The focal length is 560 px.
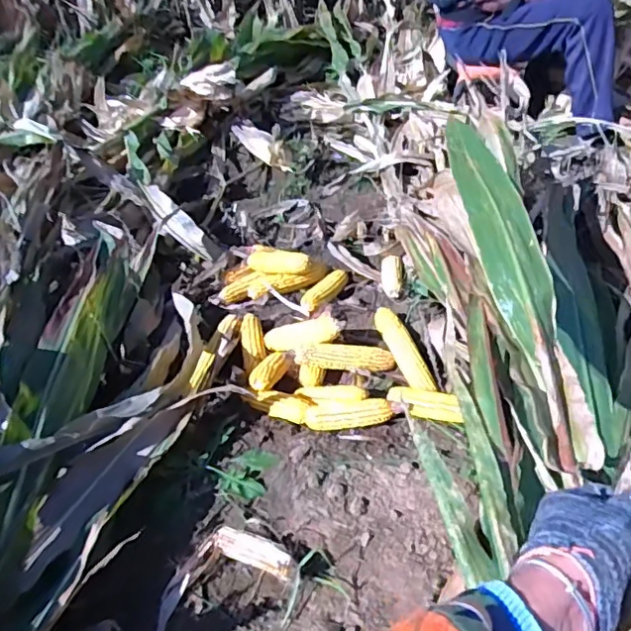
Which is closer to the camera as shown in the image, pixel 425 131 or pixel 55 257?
pixel 55 257

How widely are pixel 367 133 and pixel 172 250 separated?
2.988ft

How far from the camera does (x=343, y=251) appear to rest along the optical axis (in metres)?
1.519

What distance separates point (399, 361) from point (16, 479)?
0.725m

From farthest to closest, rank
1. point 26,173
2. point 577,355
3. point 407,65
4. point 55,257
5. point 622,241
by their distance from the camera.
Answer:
point 407,65 → point 26,173 → point 55,257 → point 622,241 → point 577,355

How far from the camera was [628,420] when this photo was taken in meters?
0.904

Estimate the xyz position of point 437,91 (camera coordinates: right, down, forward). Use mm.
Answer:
(481, -885, 2172)

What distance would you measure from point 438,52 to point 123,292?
5.416ft

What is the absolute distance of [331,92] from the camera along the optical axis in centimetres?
242.0

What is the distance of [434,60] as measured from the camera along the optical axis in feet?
7.279

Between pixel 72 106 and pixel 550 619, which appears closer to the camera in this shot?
pixel 550 619

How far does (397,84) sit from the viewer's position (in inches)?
89.91

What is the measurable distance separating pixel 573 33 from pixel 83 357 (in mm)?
1630

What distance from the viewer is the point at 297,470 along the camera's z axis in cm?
95.5

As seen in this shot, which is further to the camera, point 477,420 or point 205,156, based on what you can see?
point 205,156

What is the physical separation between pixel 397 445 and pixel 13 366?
2.390ft

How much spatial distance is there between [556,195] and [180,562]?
3.767ft

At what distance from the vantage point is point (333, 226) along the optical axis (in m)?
1.696

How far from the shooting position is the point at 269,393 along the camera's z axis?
3.719 ft

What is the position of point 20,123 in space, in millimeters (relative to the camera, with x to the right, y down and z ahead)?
(-1278, -833, 2425)

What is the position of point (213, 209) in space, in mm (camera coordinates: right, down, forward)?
(-321, -335, 1757)

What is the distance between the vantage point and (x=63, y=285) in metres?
1.363

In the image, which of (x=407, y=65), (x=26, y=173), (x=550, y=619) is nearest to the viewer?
(x=550, y=619)
